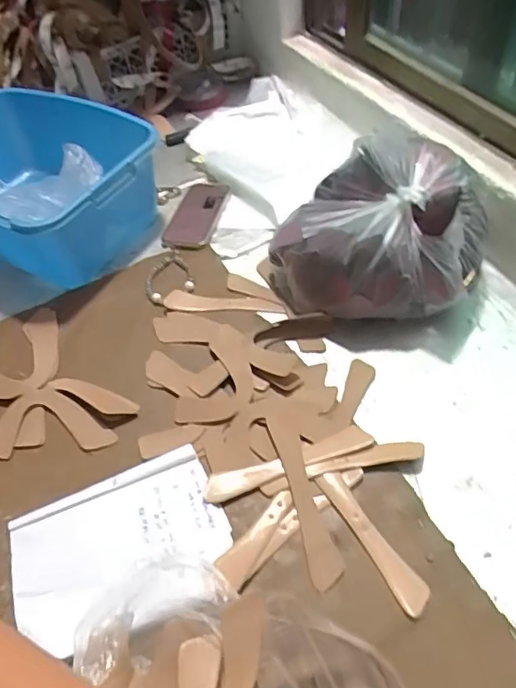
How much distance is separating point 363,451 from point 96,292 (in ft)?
1.485

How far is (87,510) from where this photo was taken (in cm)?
58.2

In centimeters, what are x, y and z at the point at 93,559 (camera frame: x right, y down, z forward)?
(-16.9, 22.1, 54.8)

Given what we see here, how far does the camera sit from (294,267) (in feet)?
2.309

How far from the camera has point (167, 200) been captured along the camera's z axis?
932 mm

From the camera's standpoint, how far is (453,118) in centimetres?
80.3

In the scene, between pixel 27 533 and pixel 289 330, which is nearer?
pixel 27 533

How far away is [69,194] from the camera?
2.385ft

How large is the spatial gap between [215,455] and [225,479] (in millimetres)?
33

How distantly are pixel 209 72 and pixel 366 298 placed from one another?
76.0 cm

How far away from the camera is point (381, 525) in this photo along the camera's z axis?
0.565m

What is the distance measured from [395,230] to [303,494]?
1.065 ft

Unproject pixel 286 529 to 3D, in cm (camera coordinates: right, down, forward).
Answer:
(3.0, 19.5, 56.7)

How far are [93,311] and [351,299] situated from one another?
37.6 centimetres

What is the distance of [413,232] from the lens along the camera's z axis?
642 millimetres

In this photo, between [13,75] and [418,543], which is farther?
[13,75]

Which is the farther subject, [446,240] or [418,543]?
[446,240]

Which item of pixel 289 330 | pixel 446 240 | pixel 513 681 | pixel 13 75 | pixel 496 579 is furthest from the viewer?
pixel 13 75

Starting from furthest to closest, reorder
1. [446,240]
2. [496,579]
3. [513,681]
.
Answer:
[446,240]
[496,579]
[513,681]

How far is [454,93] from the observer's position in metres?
0.755

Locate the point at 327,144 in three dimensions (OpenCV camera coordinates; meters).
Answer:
(0.114, -0.329, 0.886)

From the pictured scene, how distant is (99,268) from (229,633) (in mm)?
600

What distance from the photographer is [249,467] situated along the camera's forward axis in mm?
607
